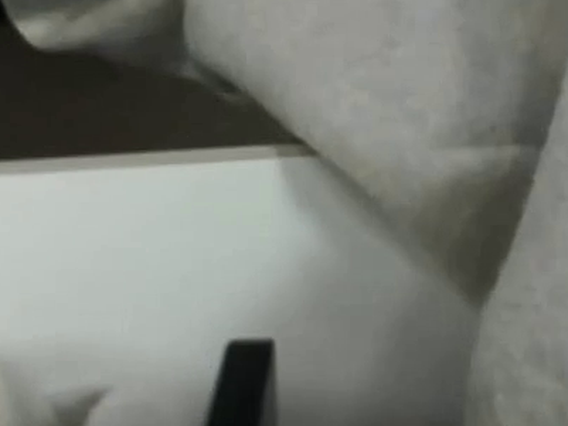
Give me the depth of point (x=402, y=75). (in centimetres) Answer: 23.4
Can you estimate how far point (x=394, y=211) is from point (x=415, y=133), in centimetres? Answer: 1.8
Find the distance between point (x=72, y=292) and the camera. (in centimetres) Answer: 23.5
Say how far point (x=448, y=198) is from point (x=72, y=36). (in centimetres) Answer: 11.2
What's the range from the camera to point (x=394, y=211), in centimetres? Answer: 23.4
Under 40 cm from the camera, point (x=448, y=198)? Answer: Yes.
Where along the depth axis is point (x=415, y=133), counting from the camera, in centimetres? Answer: 22.9
